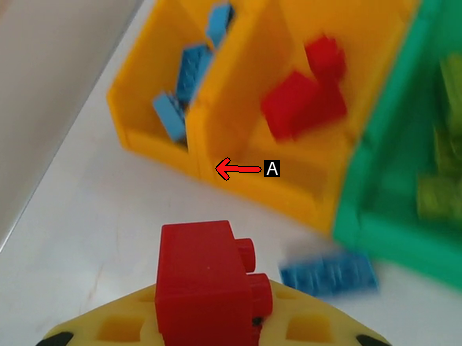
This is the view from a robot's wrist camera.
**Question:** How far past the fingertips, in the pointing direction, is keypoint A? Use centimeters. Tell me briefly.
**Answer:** Keypoint A lies ahead of the gripper tips, along the gripper axis, by 17.4 centimetres.

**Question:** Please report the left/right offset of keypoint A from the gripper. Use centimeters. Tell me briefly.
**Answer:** Laterally, keypoint A lies away from the gripper tips by 0.5 centimetres to the right.

